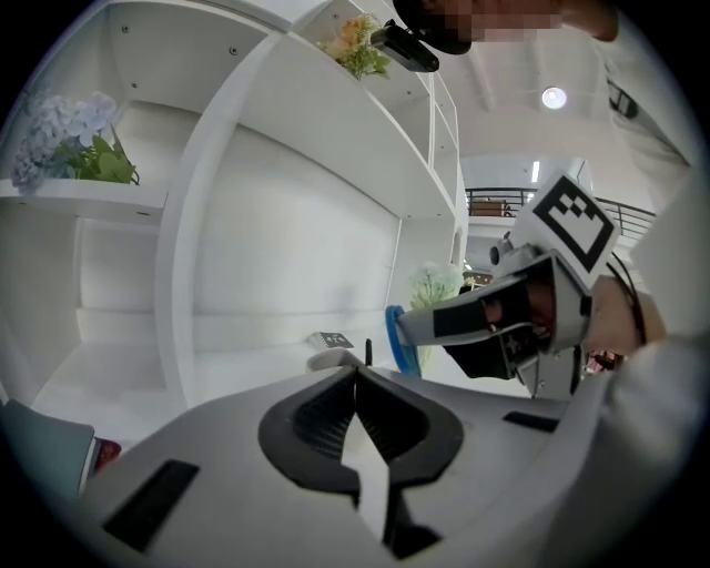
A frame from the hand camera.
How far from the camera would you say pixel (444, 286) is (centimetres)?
36.6cm

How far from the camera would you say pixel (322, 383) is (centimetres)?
8.0cm

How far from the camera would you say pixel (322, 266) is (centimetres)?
49.1cm

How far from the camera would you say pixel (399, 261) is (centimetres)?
72.7cm

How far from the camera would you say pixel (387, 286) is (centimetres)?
75.7cm

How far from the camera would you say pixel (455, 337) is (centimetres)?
10.2cm

